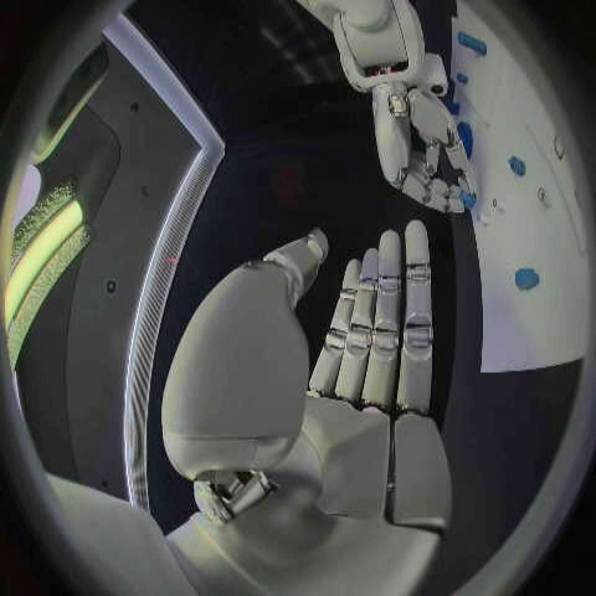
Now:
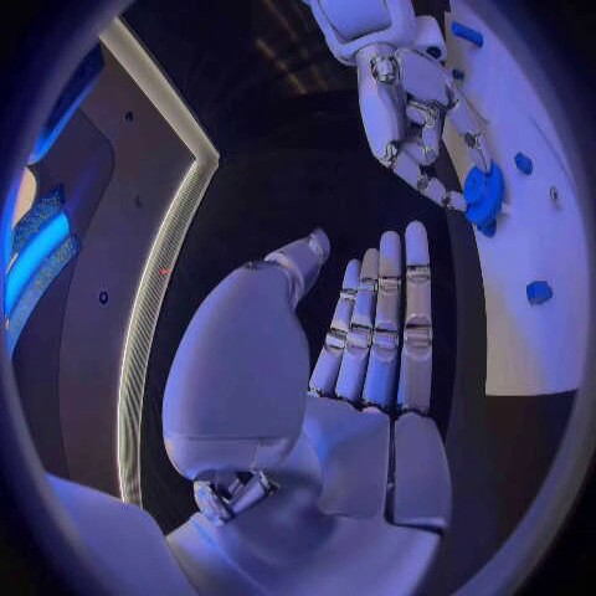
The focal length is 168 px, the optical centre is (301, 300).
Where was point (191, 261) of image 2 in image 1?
[198, 248]
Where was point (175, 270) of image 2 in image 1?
[182, 256]
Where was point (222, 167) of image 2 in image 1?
[228, 155]
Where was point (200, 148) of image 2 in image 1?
[206, 137]
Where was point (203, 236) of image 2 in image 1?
[209, 224]
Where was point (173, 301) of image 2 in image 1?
[180, 287]
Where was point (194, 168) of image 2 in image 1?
[200, 156]
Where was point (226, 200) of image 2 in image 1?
[233, 188]
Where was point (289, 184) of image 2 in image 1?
[296, 173]
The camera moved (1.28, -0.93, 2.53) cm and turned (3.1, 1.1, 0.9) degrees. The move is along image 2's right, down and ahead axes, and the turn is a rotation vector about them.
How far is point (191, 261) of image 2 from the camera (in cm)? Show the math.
In image 1: (198, 248)
Lens distortion: too large to triangulate
Depth by eye ≈ 96.5 cm
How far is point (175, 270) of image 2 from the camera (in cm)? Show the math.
In image 1: (182, 256)
Lens distortion: too large to triangulate
Depth by eye ≈ 102.4 cm
